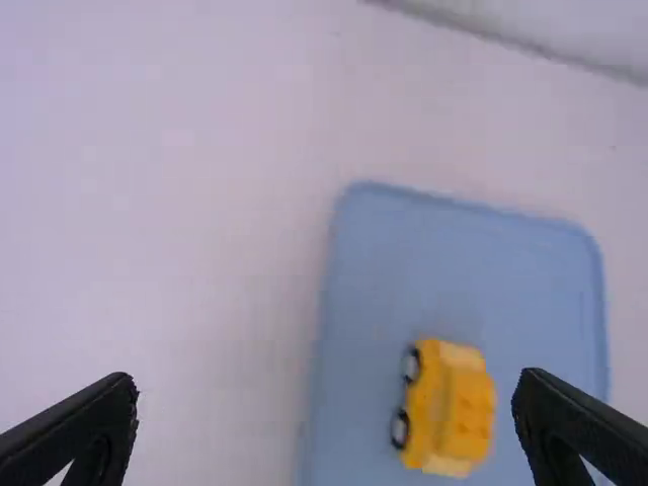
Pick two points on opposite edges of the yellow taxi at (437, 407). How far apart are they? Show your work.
Physical size ≈ 7.1 cm
Opposite edges: (402, 400), (493, 419)
Size in pixels = √((493 - 402)² + (419 - 400)²) = 93 px
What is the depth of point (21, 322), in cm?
27.6
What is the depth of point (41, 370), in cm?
27.3
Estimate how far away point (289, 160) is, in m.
0.347
